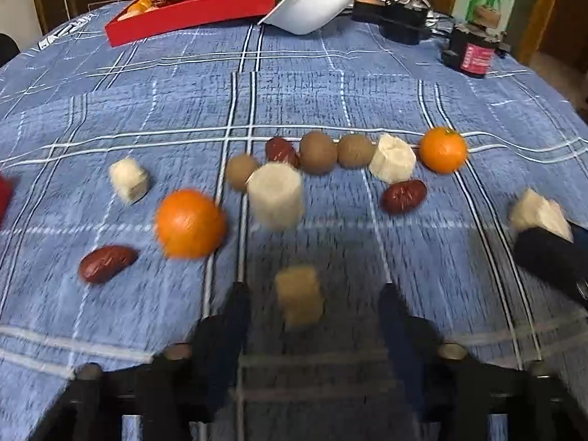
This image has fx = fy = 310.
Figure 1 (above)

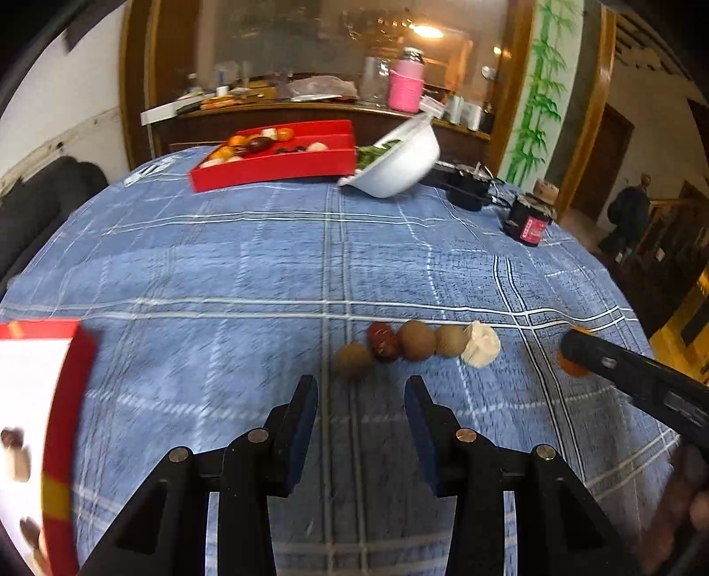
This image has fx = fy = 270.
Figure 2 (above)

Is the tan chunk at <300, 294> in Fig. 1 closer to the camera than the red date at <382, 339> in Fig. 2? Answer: Yes.
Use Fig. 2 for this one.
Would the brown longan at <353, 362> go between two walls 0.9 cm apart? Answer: No.
